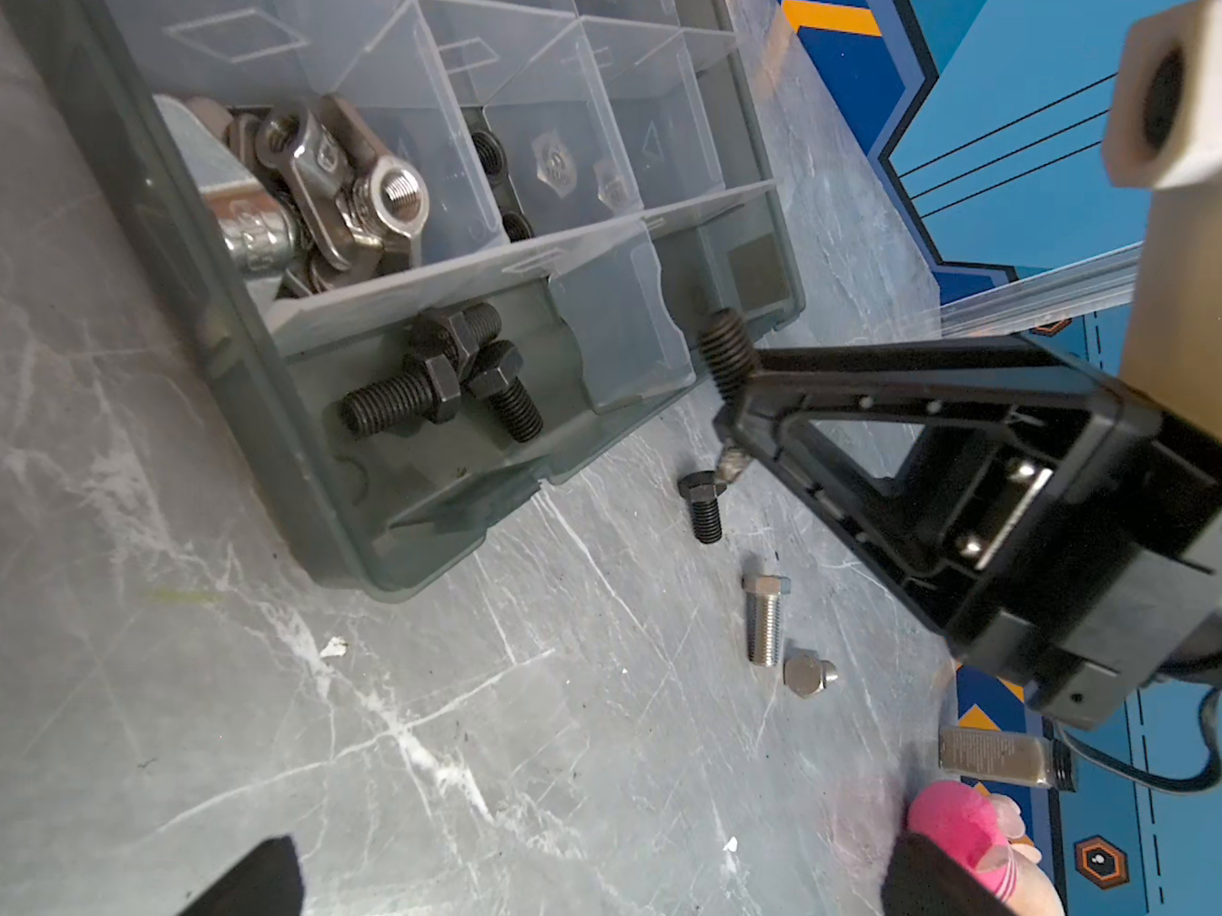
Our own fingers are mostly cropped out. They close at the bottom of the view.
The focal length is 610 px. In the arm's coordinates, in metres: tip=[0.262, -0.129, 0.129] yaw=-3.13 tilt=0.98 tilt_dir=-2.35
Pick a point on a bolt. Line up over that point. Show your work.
Bolt: at (700, 486)
Where the gripper would land: (282, 762)
Offset right in the image ≈ 0.197 m
Offset up in the image ≈ 0.104 m
Image right, in the arm's axes = (cos(yaw), sin(yaw)) = (cos(-3.13), sin(-3.13)) = (-1.000, -0.012)
Image up, in the arm's axes = (-sin(yaw), cos(yaw)) = (0.012, -1.000)
Move = offset right * image right + offset up * image up = 0.197 * (-1.000, -0.012) + 0.104 * (0.012, -1.000) = (-0.196, -0.106) m
Goal = tip + move = (0.262, -0.129) + (-0.196, -0.106) = (0.066, -0.235) m
Distance to move = sqrt((-0.196)^2 + (-0.106)^2) = 0.223 m
Lined up before the move (within 0.02 m)? 0.223 >= 0.02, so no
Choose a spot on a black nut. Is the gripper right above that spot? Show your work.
Black nut: at (499, 365)
Where the gripper would land: (282, 762)
Offset right in the image ≈ 0.053 m
Offset up in the image ≈ 0.120 m
Image right, in the arm's axes = (cos(yaw), sin(yaw)) = (cos(-3.13), sin(-3.13)) = (-1.000, -0.012)
Image up, in the arm's axes = (-sin(yaw), cos(yaw)) = (0.012, -1.000)
Move = offset right * image right + offset up * image up = 0.053 * (-1.000, -0.012) + 0.120 * (0.012, -1.000) = (-0.052, -0.121) m
Goal = tip + move = (0.262, -0.129) + (-0.052, -0.121) = (0.210, -0.250) m
Distance to move = sqrt((-0.052)^2 + (-0.121)^2) = 0.132 m
Lined up (within 0.02 m)? 0.132 >= 0.02, so no
